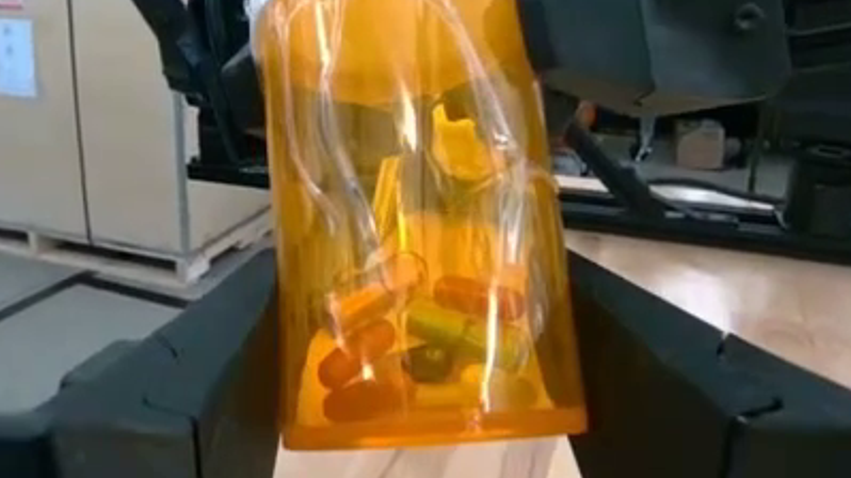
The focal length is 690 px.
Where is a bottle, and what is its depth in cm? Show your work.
Location: (421, 195)
Edges: (273, 189), (549, 167)
Apparent span = √((549 - 273)² + (189 - 167)²) = 277 px
Physical span ≈ 3.7 cm
Distance = focal length · physical span / apparent span = 690 · 3.7 / 277 = 9.2 cm
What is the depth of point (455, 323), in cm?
8.2
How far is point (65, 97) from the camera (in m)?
2.47
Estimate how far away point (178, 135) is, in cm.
234.3
